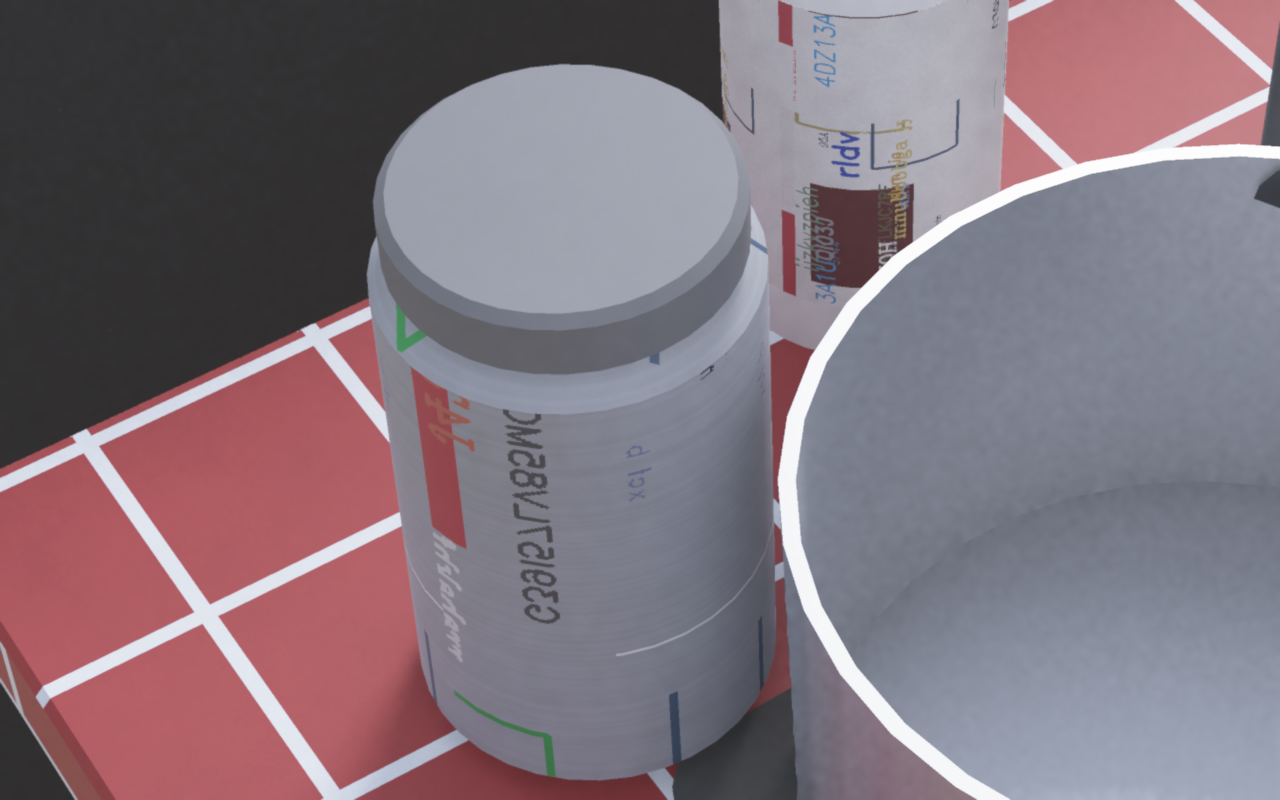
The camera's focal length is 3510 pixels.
The distance separating the jar at x=579, y=416 and the point at x=592, y=338 is roughly 1.7 cm.
The estimated depth of the jar at x=579, y=416 from the camera is 60.2 cm.
In camera coordinates, the point at x=973, y=339 has a depth of 67.7 cm.
Straight-line distance, the point at x=948, y=211 to the point at x=734, y=662: 11.9 cm.
